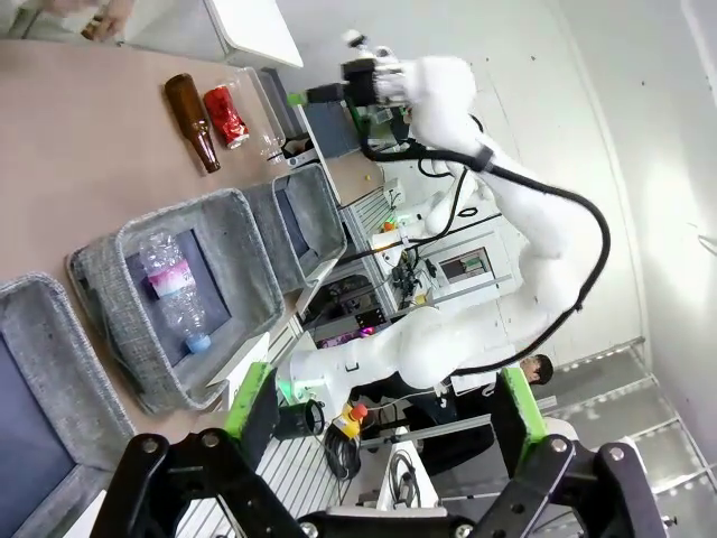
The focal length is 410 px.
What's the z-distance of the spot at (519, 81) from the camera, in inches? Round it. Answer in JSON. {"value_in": 112}
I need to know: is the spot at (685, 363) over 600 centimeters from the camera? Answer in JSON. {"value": false}
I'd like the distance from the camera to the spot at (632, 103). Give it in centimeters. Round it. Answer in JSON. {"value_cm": 227}
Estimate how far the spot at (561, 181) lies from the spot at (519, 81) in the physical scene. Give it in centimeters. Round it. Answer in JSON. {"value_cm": 90}
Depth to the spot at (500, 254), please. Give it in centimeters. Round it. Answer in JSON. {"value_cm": 321}
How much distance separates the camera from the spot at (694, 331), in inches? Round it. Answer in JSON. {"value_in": 90}
